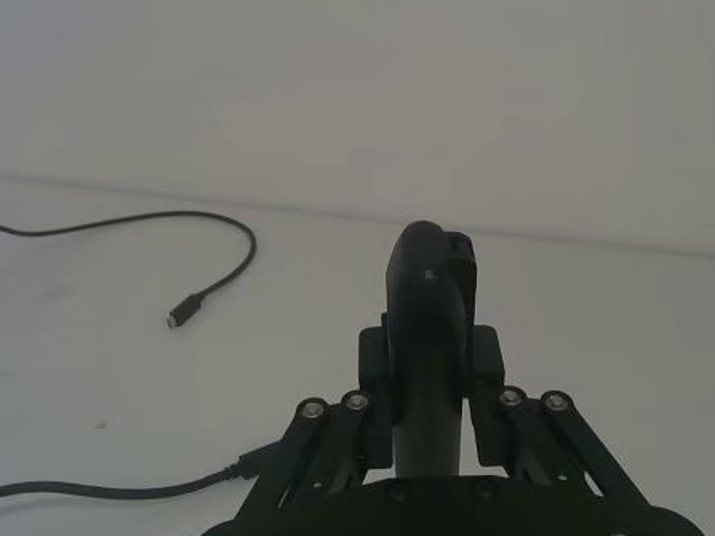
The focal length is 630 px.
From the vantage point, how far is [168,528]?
367 millimetres

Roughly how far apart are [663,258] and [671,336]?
0.12 m

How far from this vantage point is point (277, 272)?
1.916 ft

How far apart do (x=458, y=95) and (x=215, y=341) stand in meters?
0.31

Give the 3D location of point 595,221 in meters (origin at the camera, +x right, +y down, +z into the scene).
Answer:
(0.242, -0.047, 0.621)

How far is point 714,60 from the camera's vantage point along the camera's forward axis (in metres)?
0.50

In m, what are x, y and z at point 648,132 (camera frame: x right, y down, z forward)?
(0.269, -0.126, 0.556)

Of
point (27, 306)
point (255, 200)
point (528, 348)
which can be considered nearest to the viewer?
point (528, 348)

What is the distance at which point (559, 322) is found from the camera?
51.1 centimetres

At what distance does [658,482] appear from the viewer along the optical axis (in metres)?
0.38

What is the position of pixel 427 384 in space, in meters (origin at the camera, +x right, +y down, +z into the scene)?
(0.017, 0.028, 0.154)

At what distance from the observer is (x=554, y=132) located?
1.904 ft

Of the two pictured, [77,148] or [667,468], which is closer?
[667,468]

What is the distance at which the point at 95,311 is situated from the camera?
537 millimetres

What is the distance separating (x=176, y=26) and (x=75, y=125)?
7.50 inches

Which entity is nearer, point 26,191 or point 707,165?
point 707,165

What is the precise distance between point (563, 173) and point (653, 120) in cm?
9.5

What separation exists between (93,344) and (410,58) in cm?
36.7

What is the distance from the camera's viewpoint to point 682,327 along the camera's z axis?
1.655 ft

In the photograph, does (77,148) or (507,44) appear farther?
(77,148)

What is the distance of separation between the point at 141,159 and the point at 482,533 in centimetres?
70.0

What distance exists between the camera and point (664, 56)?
515 millimetres

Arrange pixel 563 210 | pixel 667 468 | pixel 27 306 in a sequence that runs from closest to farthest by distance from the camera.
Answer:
1. pixel 667 468
2. pixel 27 306
3. pixel 563 210
